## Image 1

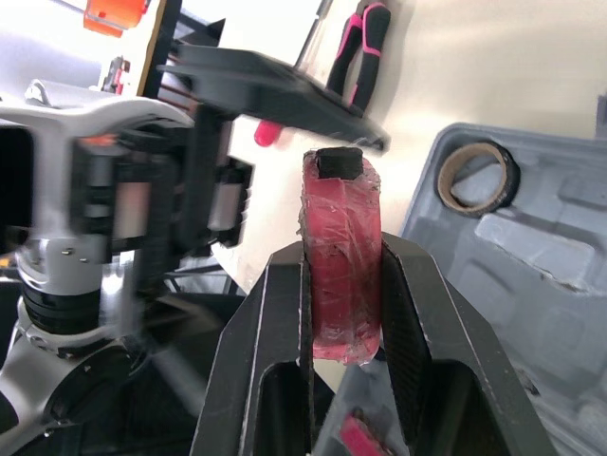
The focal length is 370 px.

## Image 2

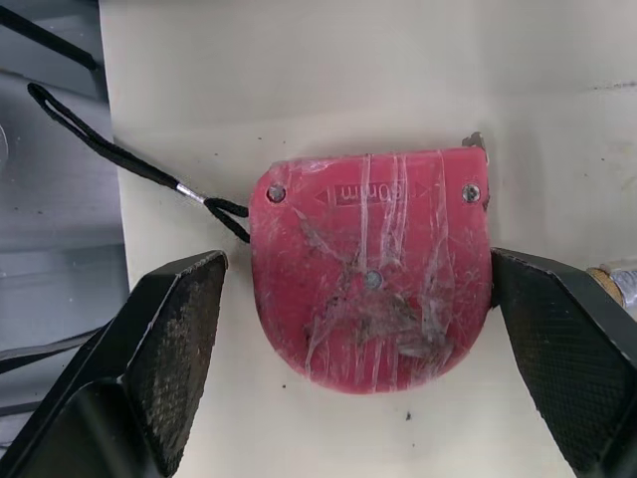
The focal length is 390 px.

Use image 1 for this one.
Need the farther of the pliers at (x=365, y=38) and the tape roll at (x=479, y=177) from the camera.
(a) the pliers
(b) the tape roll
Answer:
(a) the pliers
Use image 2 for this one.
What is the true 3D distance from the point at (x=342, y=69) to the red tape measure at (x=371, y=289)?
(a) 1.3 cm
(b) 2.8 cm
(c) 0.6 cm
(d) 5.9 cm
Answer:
(d) 5.9 cm
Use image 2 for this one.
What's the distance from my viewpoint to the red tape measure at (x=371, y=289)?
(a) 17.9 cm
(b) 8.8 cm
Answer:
(b) 8.8 cm
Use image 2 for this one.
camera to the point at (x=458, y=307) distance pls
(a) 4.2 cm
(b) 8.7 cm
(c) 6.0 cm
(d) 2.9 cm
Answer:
(b) 8.7 cm
